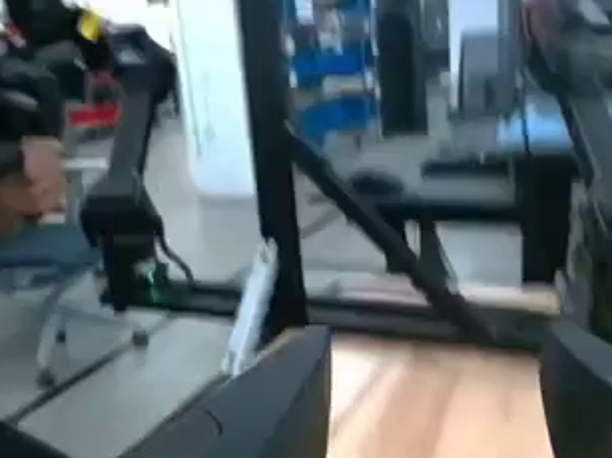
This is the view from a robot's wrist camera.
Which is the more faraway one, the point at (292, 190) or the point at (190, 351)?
point at (190, 351)
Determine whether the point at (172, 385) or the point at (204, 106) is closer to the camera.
point at (172, 385)
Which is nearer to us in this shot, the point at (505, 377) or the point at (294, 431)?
point at (294, 431)
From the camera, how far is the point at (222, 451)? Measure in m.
0.064
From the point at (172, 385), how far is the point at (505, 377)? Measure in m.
1.609
